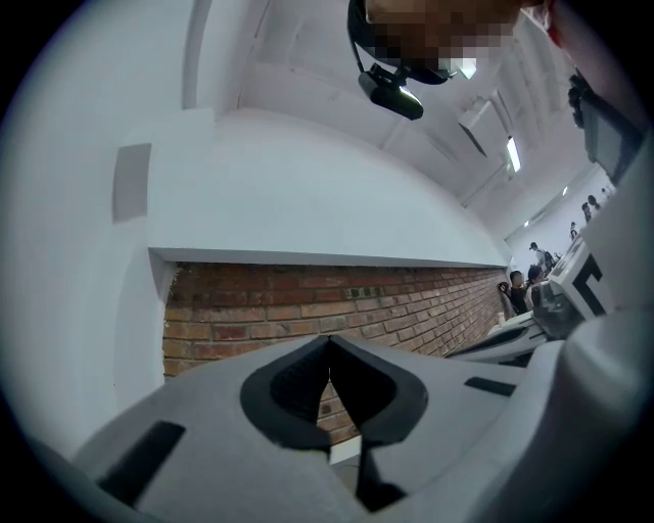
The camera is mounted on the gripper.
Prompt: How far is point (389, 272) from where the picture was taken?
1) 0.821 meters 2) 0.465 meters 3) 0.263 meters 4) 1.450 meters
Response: 1

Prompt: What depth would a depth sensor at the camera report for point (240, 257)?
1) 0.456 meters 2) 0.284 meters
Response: 1

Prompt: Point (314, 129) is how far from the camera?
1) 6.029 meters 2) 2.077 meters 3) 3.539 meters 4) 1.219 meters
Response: 4

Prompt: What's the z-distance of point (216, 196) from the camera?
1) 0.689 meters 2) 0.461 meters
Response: 2

